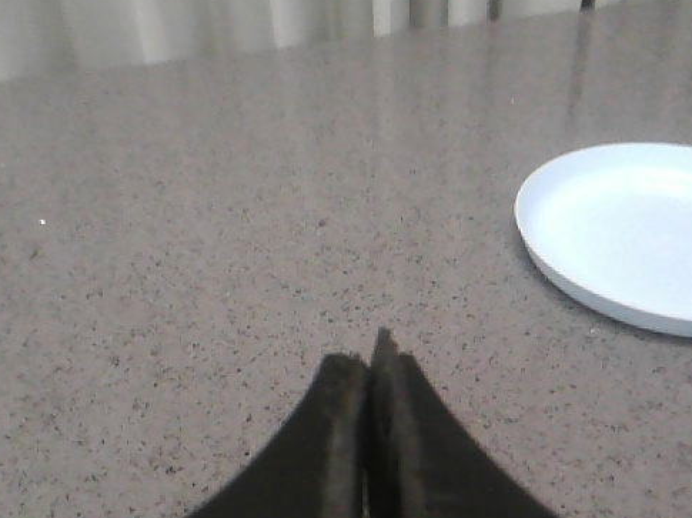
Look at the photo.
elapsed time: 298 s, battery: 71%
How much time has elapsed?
The elapsed time is 298 seconds.
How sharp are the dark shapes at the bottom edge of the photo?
They are blurry and lack clear detail.
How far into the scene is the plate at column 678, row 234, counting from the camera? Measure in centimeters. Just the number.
41.8
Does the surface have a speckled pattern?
Yes, it is speckled.
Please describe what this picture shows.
A round white plate sits at the right side of a speckled grey-brown surface, with dark gripper fingers at the bottom and a pale, ridged background along the top.
